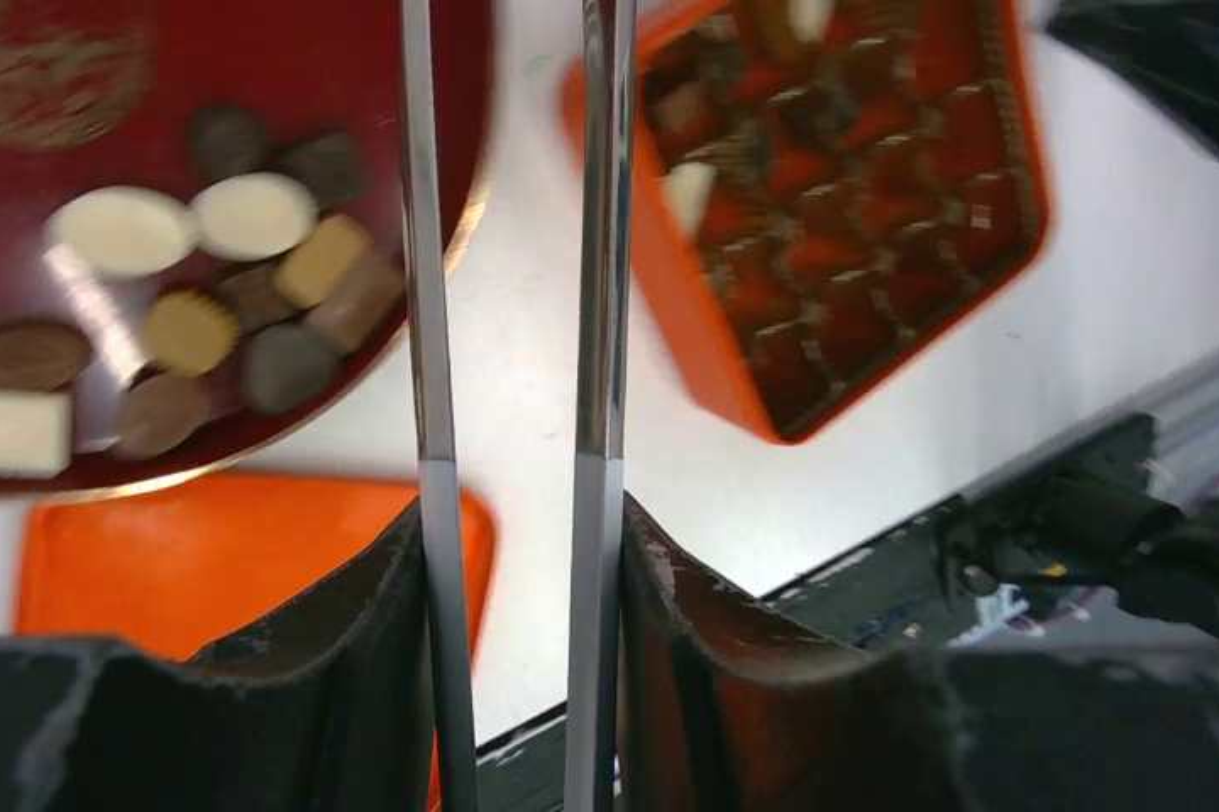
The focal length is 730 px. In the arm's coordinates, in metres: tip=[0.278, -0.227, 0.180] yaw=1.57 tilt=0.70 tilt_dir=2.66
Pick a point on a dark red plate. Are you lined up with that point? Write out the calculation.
Dark red plate: at (56, 83)
Where the gripper would land if it went straight down: (389, 363)
Error right in the image ~ -0.099 m
Error up in the image ~ 0.097 m
Image right, in the arm's axes = (cos(yaw), sin(yaw)) = (cos(1.57), sin(1.57)) = (0.001, 1.000)
Image up, in the arm's axes = (-sin(yaw), cos(yaw)) = (-1.000, 0.001)
Move = error right * image right + error up * image up = -0.099 * (0.001, 1.000) + 0.097 * (-1.000, 0.001) = (-0.097, -0.099) m
Target = tip + move = (0.278, -0.227) + (-0.097, -0.099) = (0.181, -0.326) m
Length of the move = sqrt((-0.097)**2 + (-0.099)**2) = 0.139 m
Lined up (within 0.02 m)? 0.139 >= 0.02, so no
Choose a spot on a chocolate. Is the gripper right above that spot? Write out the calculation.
Chocolate: at (166, 405)
Where the gripper would land if it went straight down: (389, 363)
Error right in the image ~ -0.079 m
Error up in the image ~ -0.009 m
Image right, in the arm's axes = (cos(yaw), sin(yaw)) = (cos(1.57), sin(1.57)) = (0.001, 1.000)
Image up, in the arm's axes = (-sin(yaw), cos(yaw)) = (-1.000, 0.001)
Move = error right * image right + error up * image up = -0.079 * (0.001, 1.000) + (-0.009) * (-1.000, 0.001) = (0.009, -0.079) m
Target = tip + move = (0.278, -0.227) + (0.009, -0.079) = (0.287, -0.306) m
Length of the move = sqrt(0.009**2 + (-0.079)**2) = 0.080 m
Lined up (within 0.02 m)? 0.080 >= 0.02, so no
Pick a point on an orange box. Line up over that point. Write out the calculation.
Orange box: at (859, 131)
Where the gripper would land if it went straight down: (389, 363)
Error right in the image ~ 0.213 m
Error up in the image ~ 0.089 m
Image right, in the arm's axes = (cos(yaw), sin(yaw)) = (cos(1.57), sin(1.57)) = (0.001, 1.000)
Image up, in the arm's axes = (-sin(yaw), cos(yaw)) = (-1.000, 0.001)
Move = error right * image right + error up * image up = 0.213 * (0.001, 1.000) + 0.089 * (-1.000, 0.001) = (-0.089, 0.213) m
Target = tip + move = (0.278, -0.227) + (-0.089, 0.213) = (0.189, -0.014) m
Length of the move = sqrt((-0.089)**2 + 0.213**2) = 0.231 m
Lined up already (within 0.02 m)? 0.231 >= 0.02, so no
